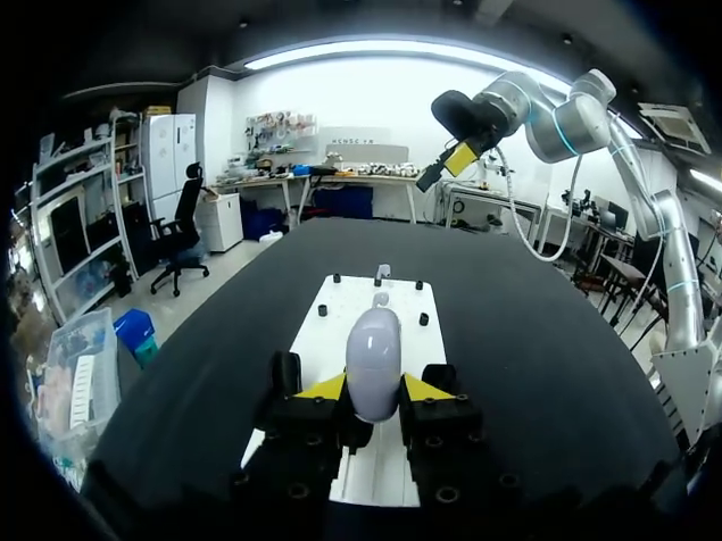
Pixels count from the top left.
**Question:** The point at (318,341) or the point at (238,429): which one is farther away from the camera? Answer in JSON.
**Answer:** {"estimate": "point at (318,341)"}

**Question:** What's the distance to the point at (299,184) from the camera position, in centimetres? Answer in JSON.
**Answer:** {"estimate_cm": 282.9}

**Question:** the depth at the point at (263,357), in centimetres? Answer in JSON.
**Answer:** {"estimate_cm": 22.7}

